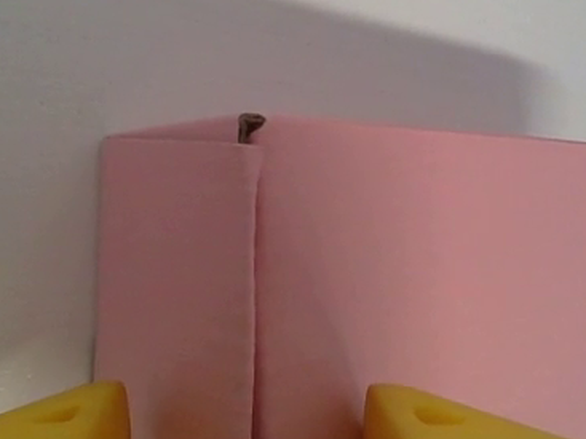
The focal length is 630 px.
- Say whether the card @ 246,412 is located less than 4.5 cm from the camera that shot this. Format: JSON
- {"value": false}
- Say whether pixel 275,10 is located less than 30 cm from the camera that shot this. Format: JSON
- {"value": true}
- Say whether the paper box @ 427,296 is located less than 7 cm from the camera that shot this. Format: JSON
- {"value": false}
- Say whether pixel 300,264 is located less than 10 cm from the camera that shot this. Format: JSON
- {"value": true}
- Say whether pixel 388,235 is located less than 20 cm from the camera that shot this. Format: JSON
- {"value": true}
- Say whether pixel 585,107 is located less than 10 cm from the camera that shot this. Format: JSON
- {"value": false}
